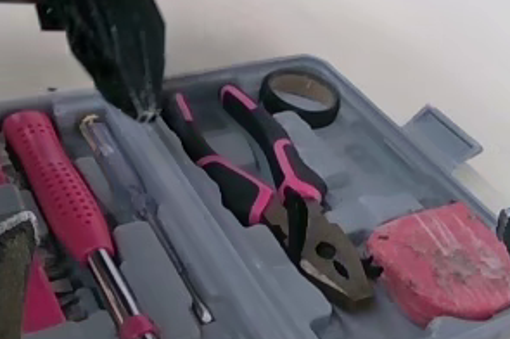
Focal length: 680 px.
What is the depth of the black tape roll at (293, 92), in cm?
36.5
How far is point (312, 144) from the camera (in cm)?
33.4
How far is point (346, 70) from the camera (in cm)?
43.1
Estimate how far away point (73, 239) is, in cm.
27.0
